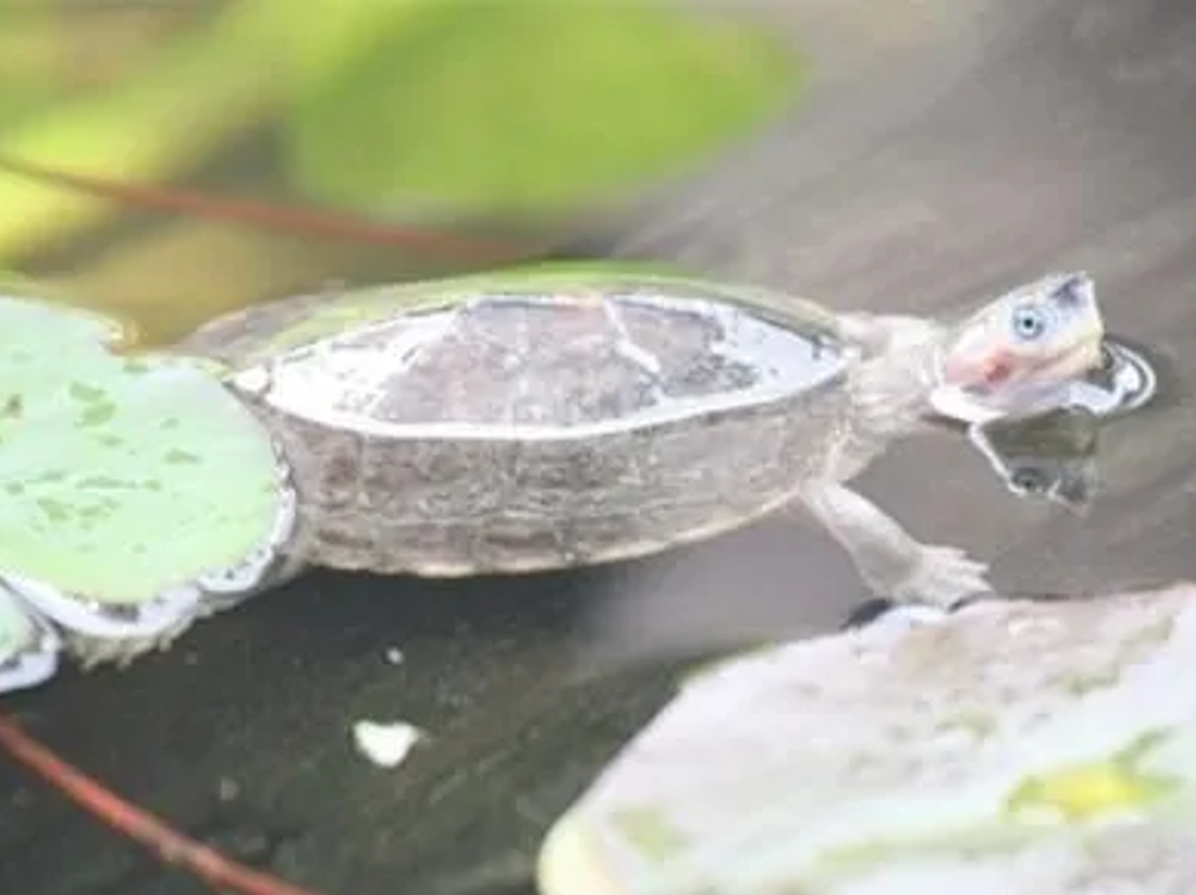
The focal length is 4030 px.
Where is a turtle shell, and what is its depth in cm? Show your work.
Location: (539, 416)
Endpoints: (275, 429), (847, 404)
Size in the image = sqrt((847 - 275)^2 + (429 - 404)^2) = 573 px
Actual size ≈ 13.5 cm
Depth = focal length * actual size / size in the image = 4030 * 13.5 / 573 = 94.9 cm
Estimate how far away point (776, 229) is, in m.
1.012
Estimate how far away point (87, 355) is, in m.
0.981
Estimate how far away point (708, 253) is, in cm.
100.4
